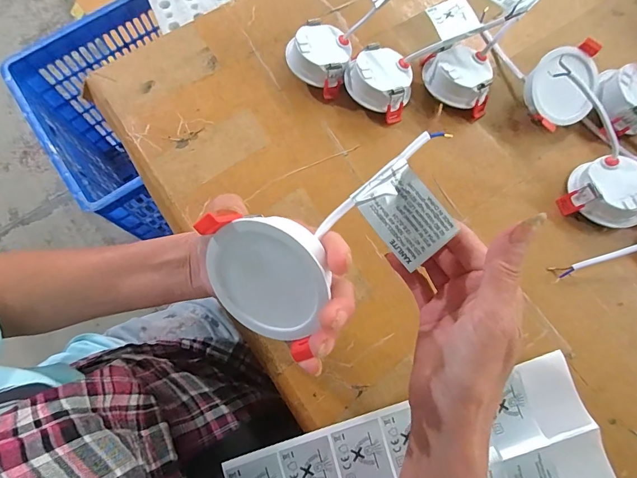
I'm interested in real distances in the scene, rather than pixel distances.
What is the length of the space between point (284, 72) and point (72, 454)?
14.75 inches

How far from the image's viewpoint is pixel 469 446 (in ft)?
0.618

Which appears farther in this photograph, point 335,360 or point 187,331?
point 187,331

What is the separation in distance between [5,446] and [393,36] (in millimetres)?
484

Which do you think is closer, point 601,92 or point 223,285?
point 223,285

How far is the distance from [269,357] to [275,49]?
1.078 feet

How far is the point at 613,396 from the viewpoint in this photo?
12.57 inches

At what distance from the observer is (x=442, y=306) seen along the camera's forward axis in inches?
10.01

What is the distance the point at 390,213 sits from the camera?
22.3cm

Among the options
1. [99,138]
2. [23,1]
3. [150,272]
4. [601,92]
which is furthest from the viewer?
[23,1]

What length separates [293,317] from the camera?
0.203 metres

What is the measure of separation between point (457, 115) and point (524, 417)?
29.3cm

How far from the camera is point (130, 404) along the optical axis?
29.1 centimetres

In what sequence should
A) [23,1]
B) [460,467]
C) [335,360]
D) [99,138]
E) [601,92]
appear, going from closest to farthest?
[460,467]
[335,360]
[601,92]
[99,138]
[23,1]

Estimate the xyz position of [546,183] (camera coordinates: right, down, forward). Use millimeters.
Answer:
(229, -56, 377)

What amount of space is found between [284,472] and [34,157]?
1495mm

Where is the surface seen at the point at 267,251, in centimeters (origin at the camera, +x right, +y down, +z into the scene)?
(-2.6, 0.6, 18.9)

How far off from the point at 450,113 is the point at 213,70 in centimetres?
26.3

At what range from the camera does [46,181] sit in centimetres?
128.8

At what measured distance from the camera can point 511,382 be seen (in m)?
0.317

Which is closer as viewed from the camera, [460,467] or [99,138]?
[460,467]

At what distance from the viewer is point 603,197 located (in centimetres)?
34.1

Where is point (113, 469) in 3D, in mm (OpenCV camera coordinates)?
(-115, 130, 212)
